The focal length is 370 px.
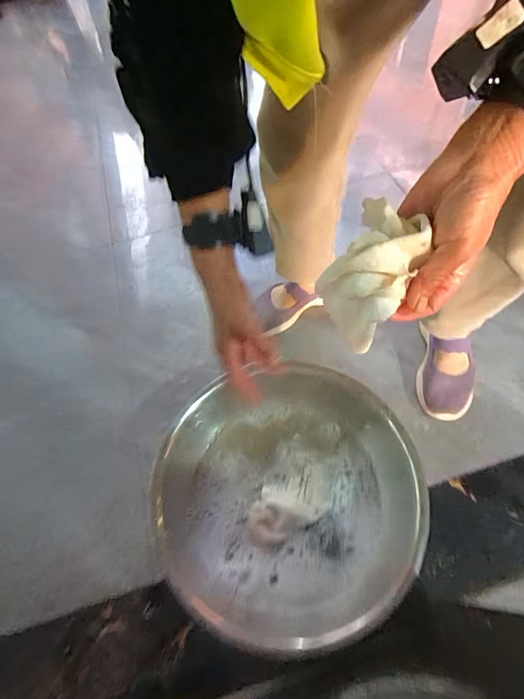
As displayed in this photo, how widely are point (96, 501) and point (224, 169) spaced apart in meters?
0.583

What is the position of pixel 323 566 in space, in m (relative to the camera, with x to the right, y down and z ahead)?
(0.090, 0.320, 0.539)

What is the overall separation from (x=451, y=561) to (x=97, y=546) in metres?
0.558

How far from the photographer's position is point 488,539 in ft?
1.865

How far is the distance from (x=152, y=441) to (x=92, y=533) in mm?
173

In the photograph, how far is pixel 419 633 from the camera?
1.645ft

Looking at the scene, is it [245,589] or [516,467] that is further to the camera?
[516,467]

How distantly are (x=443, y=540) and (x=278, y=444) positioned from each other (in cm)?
29.7

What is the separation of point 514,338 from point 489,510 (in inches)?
14.01

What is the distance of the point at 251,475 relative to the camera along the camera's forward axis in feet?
2.024

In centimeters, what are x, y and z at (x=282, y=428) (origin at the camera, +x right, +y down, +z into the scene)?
(3.7, 14.3, 65.8)

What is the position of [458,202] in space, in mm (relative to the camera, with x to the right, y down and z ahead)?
(138, -103, 256)

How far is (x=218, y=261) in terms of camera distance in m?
0.380

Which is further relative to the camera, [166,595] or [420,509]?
[166,595]

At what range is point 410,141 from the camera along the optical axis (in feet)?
3.387

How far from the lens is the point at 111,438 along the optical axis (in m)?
0.706

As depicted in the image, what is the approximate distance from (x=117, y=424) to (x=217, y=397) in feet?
0.708

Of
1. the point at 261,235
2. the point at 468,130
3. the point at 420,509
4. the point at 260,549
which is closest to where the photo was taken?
the point at 468,130

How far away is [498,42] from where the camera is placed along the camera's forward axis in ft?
0.765

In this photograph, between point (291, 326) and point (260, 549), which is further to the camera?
point (291, 326)

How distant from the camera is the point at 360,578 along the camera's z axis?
523 mm

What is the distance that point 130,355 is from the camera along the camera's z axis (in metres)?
0.802

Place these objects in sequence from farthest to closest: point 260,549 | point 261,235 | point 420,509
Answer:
point 260,549, point 420,509, point 261,235
